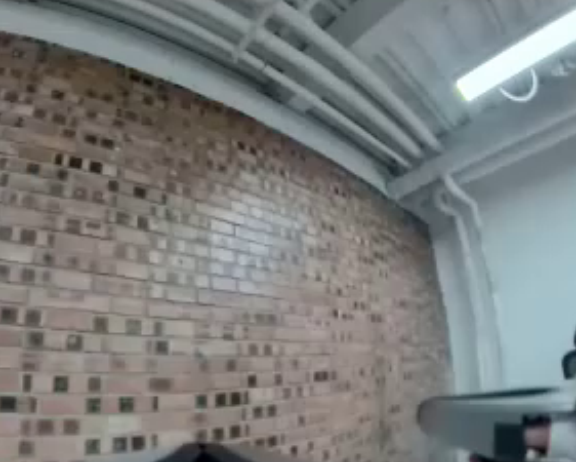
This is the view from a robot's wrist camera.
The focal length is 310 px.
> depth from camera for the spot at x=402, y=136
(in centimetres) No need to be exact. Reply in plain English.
Maybe 216 centimeters.
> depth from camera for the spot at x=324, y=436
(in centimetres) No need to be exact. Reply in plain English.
Maybe 118 centimeters.
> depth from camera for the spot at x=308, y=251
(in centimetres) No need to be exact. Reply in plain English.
Maybe 151 centimeters.
